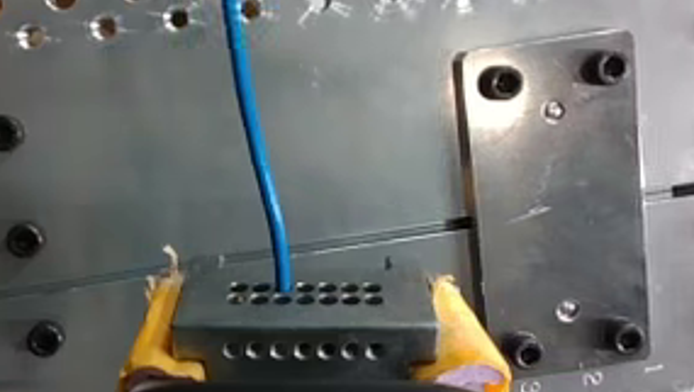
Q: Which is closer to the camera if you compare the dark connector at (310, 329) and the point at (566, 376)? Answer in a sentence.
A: For the dark connector at (310, 329) versus the point at (566, 376), closer to the camera is the dark connector at (310, 329).
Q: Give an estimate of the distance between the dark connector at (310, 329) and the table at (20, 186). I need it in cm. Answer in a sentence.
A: The table at (20, 186) lies at a distance from the dark connector at (310, 329) of about 12.9 cm.
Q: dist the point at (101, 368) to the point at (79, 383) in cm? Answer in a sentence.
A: The distance separating the point at (101, 368) and the point at (79, 383) is roughly 0.8 cm.
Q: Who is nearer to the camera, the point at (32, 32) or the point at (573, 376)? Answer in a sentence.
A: Of the point at (32, 32) and the point at (573, 376), the camera is closer to the point at (32, 32).
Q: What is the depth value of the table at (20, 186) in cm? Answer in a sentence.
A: The estimated depth of the table at (20, 186) from the camera is 20.1 cm.
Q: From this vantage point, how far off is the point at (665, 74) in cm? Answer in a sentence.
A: As far as I can tell, the point at (665, 74) is 22.4 cm from the camera.
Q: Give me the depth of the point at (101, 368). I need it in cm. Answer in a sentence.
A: Relative to the camera, the point at (101, 368) sits at a depth of 21.3 cm.
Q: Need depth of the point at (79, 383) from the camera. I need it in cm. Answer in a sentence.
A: From the viewpoint of this photo, the point at (79, 383) is 21.2 cm away.
